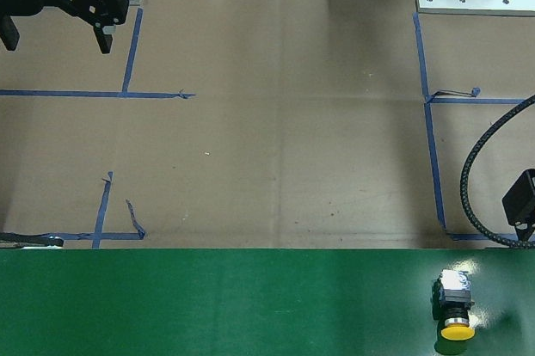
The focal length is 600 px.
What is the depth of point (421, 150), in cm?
93.7
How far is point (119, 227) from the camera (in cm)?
85.2
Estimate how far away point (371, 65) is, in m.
1.018
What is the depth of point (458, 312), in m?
0.723
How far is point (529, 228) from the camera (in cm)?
56.8
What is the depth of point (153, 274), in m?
0.748
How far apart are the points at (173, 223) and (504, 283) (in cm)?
46.2
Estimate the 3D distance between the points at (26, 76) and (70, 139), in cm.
15.0
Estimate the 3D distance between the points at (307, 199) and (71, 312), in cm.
34.6
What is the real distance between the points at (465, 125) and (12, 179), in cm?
69.3
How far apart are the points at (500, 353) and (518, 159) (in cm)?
33.4
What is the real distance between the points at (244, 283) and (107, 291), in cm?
16.8
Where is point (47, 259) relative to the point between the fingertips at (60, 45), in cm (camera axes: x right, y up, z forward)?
-8.2, -24.2, 14.8
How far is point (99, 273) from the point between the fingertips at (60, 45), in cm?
29.7
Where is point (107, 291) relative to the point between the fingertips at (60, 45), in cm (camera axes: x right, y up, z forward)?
-0.3, -28.1, 13.9
